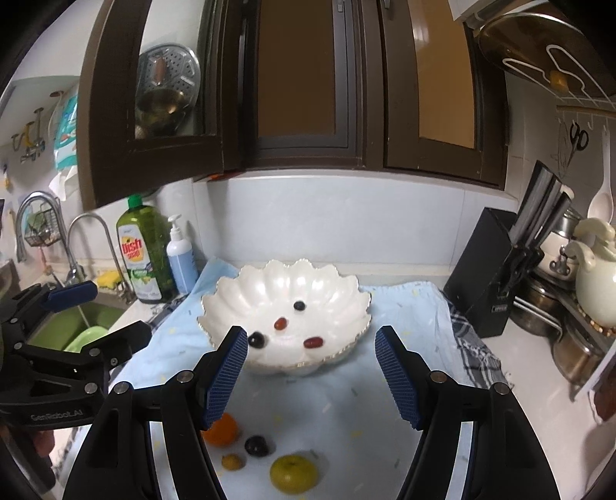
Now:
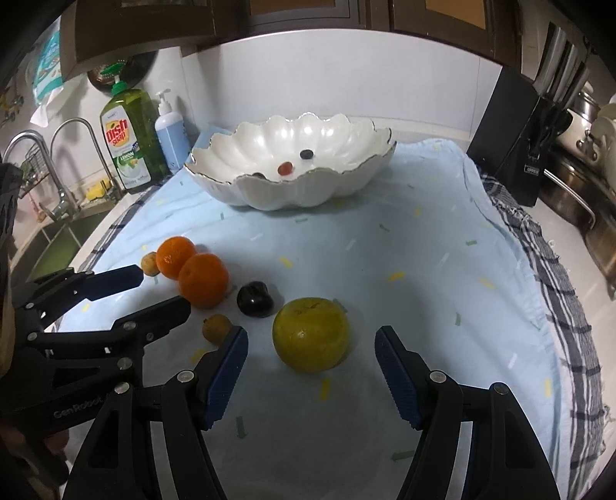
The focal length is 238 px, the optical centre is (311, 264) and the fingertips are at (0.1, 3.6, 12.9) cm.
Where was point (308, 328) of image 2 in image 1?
[291, 475]
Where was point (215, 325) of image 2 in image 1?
[231, 463]
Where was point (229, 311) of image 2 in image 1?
[239, 451]
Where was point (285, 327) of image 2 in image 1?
[277, 472]
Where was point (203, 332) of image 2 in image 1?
[223, 465]
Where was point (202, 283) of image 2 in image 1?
[222, 432]
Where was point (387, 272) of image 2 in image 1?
[352, 430]
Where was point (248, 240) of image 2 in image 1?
[250, 394]
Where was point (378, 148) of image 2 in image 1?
[359, 313]
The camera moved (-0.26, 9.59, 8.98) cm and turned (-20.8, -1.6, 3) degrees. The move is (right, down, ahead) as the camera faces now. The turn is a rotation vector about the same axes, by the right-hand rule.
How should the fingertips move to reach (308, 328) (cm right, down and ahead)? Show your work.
In image 1: (291, 475)
Lens distortion: too large to triangulate
Depth by eye ≈ 12.6 cm
Right of the camera = (x - centre x) · depth / focal length = (308 - 311) · 12.6 / 238 = -0.2 cm
Down from the camera = (y - centre y) · depth / focal length = (328 - 264) · 12.6 / 238 = 3.4 cm
Offset = (right, down, depth) - fingertips = (-0.2, 3.4, 12.6) - (0.1, 3.6, 12.9) = (-0.3, -0.2, -0.3) cm
Between the fingers? yes
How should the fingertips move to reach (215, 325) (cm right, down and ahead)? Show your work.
In image 1: (231, 463)
Lens distortion: too large to triangulate
Depth by eye ≈ 15.8 cm
Right of the camera ≈ -6.9 cm
Down from the camera ≈ 4.4 cm
Offset = (right, down, depth) - fingertips = (-6.9, 4.4, 15.8) - (0.1, 3.6, 12.9) = (-7.0, 0.8, 2.9) cm
Between the fingers? no
